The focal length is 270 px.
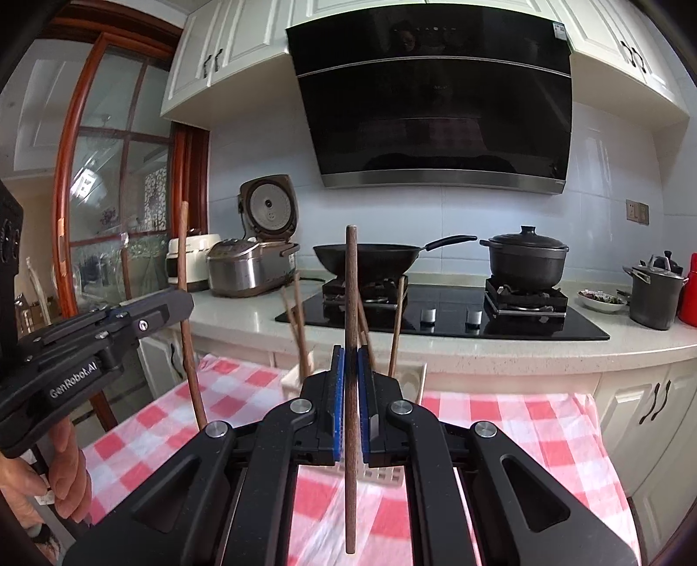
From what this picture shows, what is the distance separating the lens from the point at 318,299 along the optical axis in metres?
0.779

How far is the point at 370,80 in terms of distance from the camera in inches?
25.63

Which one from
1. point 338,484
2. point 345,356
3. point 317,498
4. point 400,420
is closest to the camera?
point 400,420

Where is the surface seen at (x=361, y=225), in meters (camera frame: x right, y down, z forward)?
(0.046, -0.248, 1.048)

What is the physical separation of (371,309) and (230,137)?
1.169m

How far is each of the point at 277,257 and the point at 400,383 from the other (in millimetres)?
717

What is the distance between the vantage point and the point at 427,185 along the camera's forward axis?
933 mm

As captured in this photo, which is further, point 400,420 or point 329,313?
point 329,313

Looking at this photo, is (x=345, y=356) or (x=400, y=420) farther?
(x=345, y=356)

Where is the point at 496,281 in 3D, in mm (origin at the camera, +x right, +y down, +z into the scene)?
(415, -17, 684)

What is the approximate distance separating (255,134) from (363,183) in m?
0.645

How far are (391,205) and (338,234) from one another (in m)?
0.247

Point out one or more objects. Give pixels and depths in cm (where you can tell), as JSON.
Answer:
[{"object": "red-and-white checked cloth", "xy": [501, 418], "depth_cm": 36.6}, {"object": "lidded pot", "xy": [527, 257], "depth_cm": 54.4}, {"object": "basket", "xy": [291, 381], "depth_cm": 28.2}, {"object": "upright brown chopstick", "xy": [351, 279]}]

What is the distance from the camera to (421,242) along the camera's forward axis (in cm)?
99.1

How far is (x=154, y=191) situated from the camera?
1.076 m

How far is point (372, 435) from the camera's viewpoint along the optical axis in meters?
0.070

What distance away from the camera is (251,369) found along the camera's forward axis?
574mm

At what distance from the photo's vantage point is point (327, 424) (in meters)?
0.074
